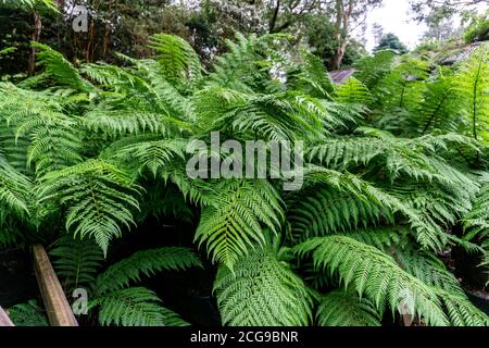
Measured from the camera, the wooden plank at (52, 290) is 251.2 centimeters away.
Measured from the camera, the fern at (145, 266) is 269.9 centimeters away.
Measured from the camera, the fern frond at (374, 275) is 235.1 centimeters away.
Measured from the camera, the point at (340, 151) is 308.0 centimeters away.
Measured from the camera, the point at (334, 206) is 287.8 centimeters away.
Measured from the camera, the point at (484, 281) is 304.5 centimeters away.
